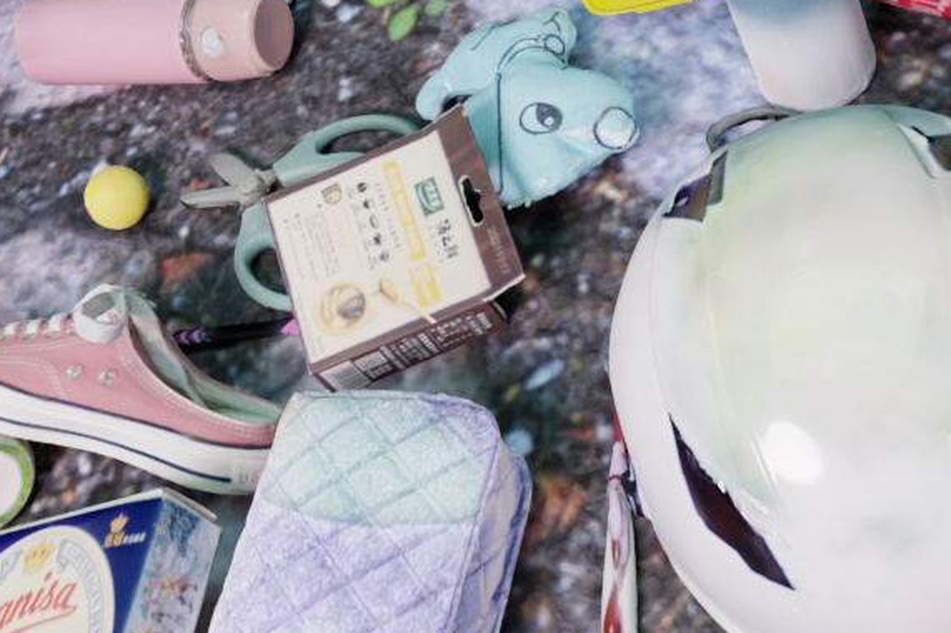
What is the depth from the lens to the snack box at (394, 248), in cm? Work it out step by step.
Edge pixels: (288, 300), (503, 210)
True size parallel to the image plane ≈ 12.5 cm
Size in the image = √((503 - 288)² + (300 - 210)²) = 233 px
Focal length ≈ 1530 px
Distance from the camera = focal length × true size / size in the image = 1530 × 12.5 / 233 = 82.1 cm
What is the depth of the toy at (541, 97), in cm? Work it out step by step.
Edge pixels: (469, 33), (582, 177)
True size parallel to the image plane ≈ 10.4 cm
Size in the image = √((582 - 469)² + (177 - 33)²) = 183 px
Distance from the camera = focal length × true size / size in the image = 1530 × 10.4 / 183 = 87.0 cm
